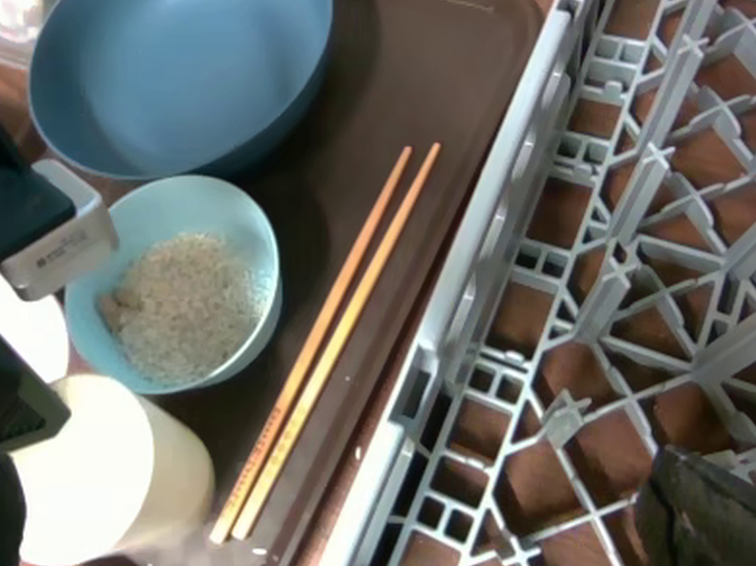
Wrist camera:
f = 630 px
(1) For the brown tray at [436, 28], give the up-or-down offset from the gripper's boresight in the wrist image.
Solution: up 0.049 metres
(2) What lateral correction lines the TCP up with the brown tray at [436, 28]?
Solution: right 0.071 metres
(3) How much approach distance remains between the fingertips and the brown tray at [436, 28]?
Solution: 0.356 metres
